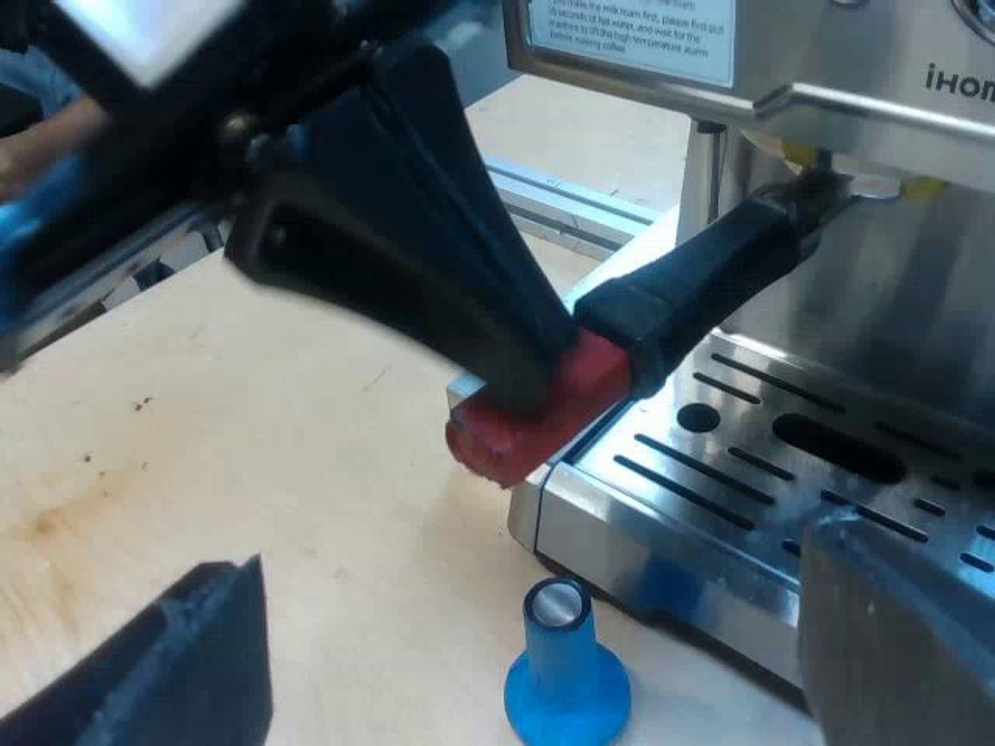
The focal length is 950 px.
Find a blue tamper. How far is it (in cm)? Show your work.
Location: (563, 669)
Opposite edges: (513, 661), (621, 661)
Size in the image = 621 − 513 = 108 px
Real size ≈ 4.3 cm
Depth = focal length × real size / size in the image = 950 × 4.3 / 108 = 37.8 cm
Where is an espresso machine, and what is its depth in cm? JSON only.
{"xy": [888, 249], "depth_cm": 37.8}
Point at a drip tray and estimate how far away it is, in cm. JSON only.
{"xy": [778, 465], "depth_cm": 39.4}
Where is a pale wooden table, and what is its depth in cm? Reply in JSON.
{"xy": [233, 453], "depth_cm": 51.8}
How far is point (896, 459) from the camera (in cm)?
39.0
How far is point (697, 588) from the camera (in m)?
0.367
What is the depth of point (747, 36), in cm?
24.4
